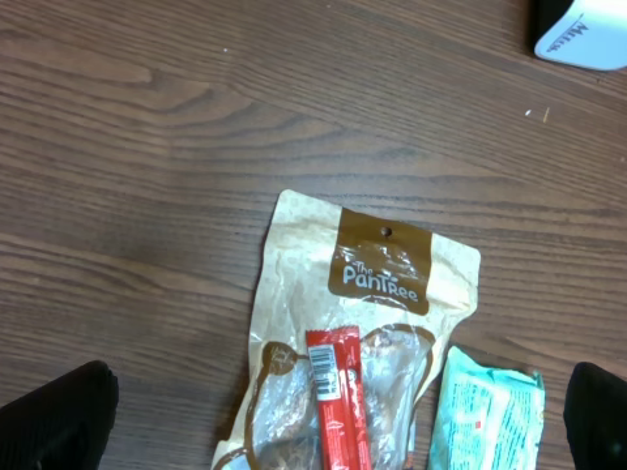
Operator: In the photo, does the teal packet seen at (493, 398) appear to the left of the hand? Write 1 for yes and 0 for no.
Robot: 0
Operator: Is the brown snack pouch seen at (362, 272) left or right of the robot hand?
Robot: Right.
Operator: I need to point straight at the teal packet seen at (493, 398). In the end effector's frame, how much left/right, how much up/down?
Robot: Right 0.107 m; down 0.153 m.
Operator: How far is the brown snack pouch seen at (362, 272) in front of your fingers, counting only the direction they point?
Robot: 0.164 m.
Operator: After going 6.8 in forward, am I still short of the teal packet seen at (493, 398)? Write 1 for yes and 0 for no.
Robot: 0
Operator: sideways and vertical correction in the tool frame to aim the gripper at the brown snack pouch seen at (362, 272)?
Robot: Right 0.017 m; down 0.068 m.
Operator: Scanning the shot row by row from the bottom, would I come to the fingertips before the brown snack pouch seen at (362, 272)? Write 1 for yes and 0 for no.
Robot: 1.
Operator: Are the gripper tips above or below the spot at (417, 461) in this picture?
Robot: Above.
